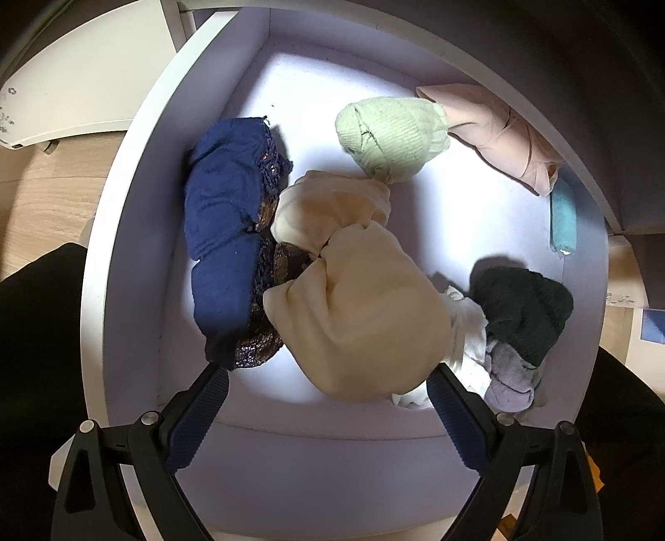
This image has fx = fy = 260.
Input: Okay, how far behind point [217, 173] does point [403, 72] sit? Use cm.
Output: 8.1
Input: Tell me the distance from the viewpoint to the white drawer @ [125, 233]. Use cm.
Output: 15.3
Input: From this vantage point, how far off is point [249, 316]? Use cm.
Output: 21.2
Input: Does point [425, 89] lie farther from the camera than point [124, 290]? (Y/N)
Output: Y
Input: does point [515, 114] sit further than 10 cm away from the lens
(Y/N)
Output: Y
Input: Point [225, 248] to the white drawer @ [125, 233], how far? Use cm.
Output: 9.1
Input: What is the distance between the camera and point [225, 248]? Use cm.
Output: 20.9
